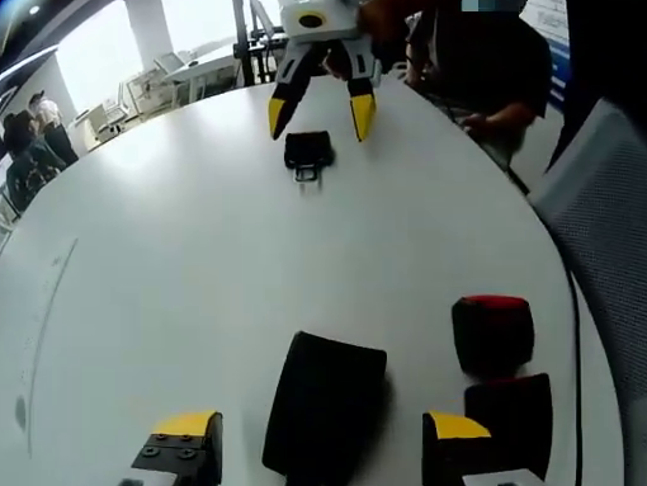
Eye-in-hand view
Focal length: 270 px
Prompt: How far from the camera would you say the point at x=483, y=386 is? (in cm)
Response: 10.6 cm

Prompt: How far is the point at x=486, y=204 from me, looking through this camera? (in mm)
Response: 223 mm

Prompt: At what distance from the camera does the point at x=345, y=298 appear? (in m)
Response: 0.169 m

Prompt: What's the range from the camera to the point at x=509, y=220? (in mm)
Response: 210 mm

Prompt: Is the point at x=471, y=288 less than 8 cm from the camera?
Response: no

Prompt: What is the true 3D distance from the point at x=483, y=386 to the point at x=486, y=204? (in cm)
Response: 17.7 cm

